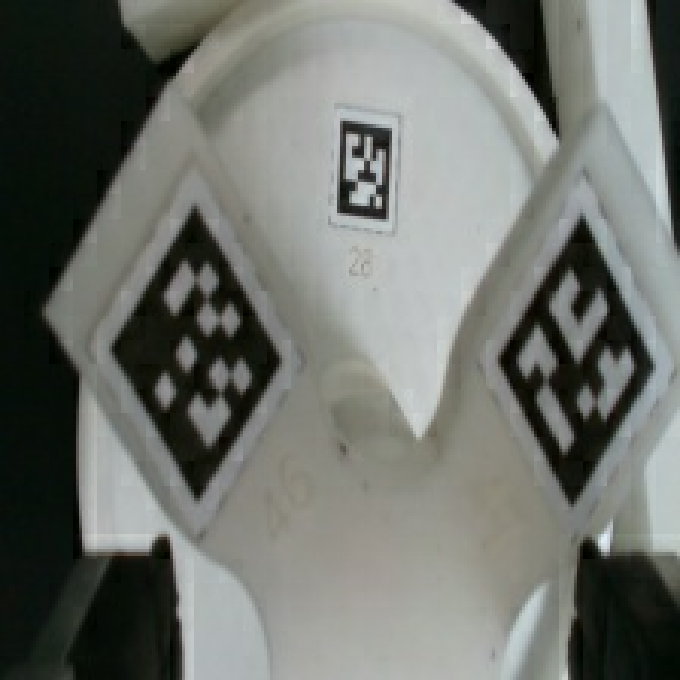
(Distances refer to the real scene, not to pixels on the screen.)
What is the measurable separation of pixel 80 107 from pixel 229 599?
12.3 cm

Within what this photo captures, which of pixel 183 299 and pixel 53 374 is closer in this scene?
pixel 183 299

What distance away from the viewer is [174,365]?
76mm

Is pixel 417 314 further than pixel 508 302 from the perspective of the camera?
Yes

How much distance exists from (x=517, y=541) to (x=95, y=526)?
163 mm

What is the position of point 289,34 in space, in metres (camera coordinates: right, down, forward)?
(-0.021, -0.063, 0.179)

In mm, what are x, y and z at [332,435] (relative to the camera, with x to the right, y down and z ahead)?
(-2, 9, 79)

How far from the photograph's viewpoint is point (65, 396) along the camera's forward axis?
0.19m

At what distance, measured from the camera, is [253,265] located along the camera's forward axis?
0.07m

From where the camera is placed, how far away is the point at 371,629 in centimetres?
8.3

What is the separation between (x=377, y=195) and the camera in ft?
0.62

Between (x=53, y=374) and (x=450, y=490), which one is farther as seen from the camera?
(x=53, y=374)

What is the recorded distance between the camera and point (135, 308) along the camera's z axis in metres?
0.07

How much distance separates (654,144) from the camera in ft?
0.56

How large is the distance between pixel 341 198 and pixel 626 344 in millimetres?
125

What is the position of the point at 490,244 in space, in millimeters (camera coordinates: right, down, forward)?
(58, -20, 192)

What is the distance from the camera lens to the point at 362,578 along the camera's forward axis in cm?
8.2

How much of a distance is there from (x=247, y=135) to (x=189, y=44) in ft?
0.09

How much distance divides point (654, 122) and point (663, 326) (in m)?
0.12

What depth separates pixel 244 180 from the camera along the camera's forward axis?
0.614ft
